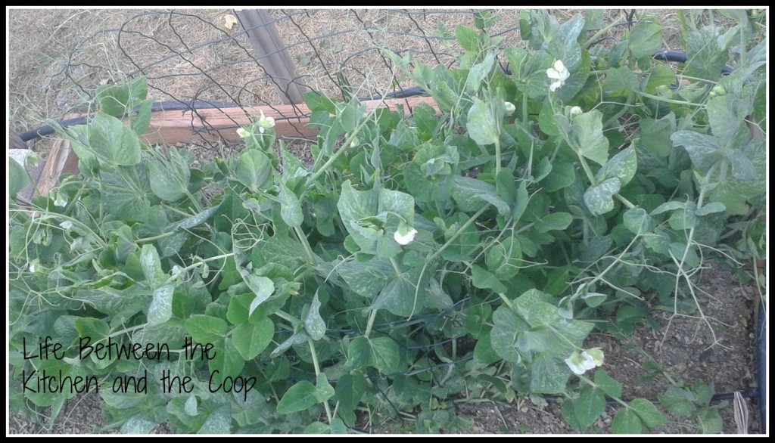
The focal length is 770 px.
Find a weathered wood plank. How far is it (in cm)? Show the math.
Pixel: (211, 128)
Edges: (46, 162), (427, 97)
Apparent size = sqrt((427 - 46)^2 + (162 - 97)^2) = 387 px
Actual size: about 71.0 cm
Depth = focal length * actual size / apparent size = 770 * 71.0 / 387 = 141.3 cm
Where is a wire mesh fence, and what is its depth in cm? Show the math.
Pixel: (259, 67)
Edges: (54, 75), (515, 40)
Apparent size = sqrt((515 - 54)^2 + (75 - 40)^2) = 462 px
Actual size: about 95.1 cm
Depth = focal length * actual size / apparent size = 770 * 95.1 / 462 = 158.5 cm
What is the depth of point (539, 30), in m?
1.01
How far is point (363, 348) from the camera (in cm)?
97.1
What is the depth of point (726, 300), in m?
1.12
